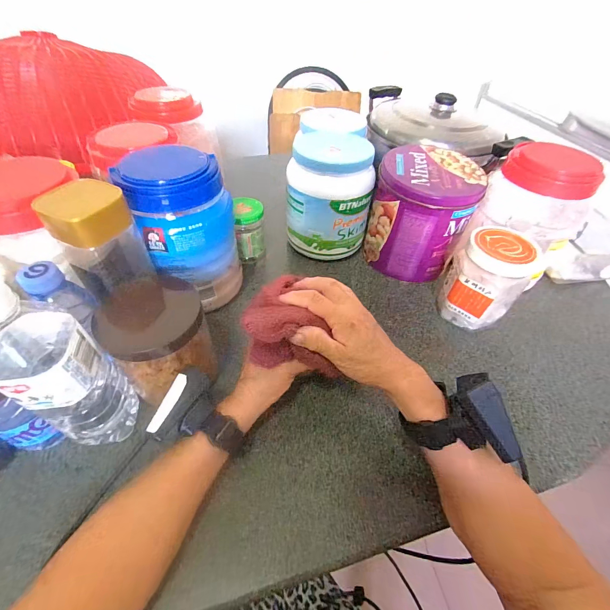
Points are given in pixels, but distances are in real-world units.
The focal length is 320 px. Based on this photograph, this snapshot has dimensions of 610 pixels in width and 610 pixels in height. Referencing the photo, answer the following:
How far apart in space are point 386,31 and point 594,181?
1.242 meters

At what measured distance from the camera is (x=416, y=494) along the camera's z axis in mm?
321

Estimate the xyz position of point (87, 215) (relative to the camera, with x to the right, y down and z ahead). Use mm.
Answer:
(-193, -80, 280)

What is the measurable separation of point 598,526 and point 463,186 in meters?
1.261

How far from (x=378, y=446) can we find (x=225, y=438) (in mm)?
167

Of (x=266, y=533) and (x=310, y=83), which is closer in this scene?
(x=266, y=533)

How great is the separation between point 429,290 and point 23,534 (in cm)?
55.9

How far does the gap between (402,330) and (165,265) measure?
330 millimetres

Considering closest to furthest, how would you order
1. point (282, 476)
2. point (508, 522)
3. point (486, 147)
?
point (508, 522) → point (282, 476) → point (486, 147)

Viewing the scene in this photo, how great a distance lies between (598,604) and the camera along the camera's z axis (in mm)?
235

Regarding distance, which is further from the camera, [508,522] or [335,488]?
[335,488]

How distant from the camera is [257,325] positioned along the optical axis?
0.976ft

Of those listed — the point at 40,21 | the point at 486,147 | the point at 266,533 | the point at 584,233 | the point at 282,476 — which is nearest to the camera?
the point at 266,533

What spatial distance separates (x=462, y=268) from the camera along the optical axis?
0.422 metres

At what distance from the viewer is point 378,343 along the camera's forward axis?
30.1cm

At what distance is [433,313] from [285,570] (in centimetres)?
36.8

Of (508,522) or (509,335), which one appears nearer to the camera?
(508,522)

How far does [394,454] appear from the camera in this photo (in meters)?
0.346

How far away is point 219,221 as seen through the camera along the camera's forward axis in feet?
1.310

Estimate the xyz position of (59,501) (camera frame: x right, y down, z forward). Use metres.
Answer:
(-0.237, 0.189, 0.305)

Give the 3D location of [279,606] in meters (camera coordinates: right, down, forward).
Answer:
(-0.034, 0.408, 0.429)

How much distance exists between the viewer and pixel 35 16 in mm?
970

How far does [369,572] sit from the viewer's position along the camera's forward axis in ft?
3.083
